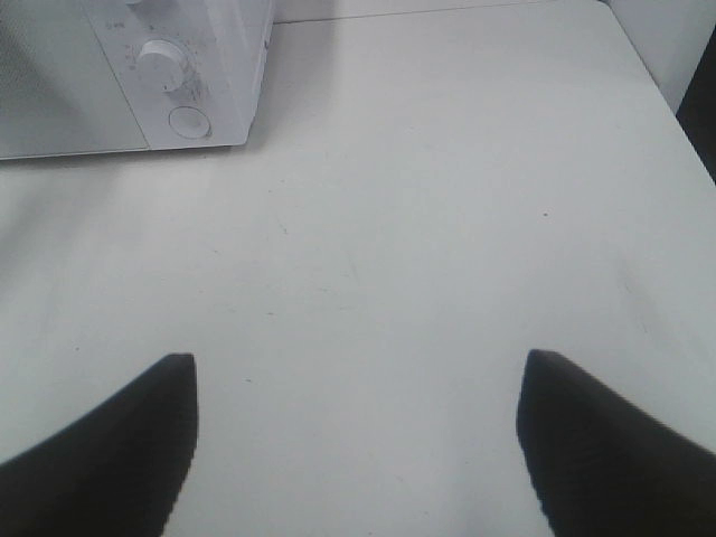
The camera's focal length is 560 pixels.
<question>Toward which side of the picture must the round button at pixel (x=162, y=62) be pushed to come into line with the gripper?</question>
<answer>right</answer>
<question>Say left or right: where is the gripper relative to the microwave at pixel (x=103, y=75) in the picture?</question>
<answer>right</answer>
